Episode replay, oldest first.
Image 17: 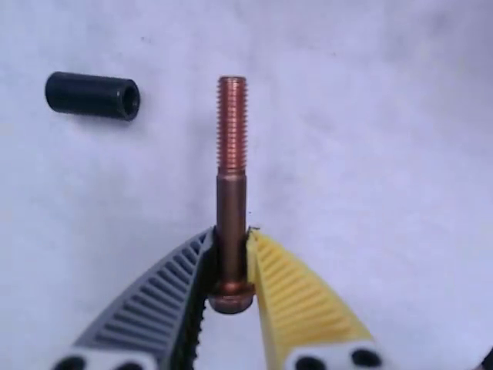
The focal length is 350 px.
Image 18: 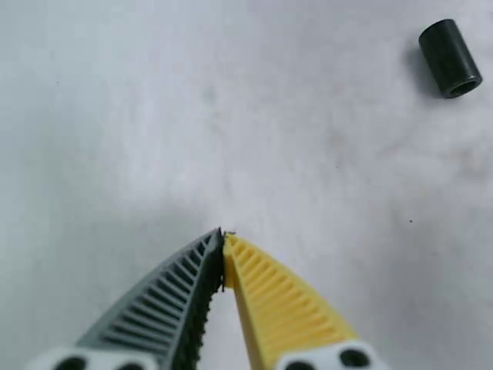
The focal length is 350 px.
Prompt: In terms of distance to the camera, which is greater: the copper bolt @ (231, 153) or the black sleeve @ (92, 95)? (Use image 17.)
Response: The black sleeve.

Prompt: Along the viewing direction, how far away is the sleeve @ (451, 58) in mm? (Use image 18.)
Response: Approx. 167 millimetres.

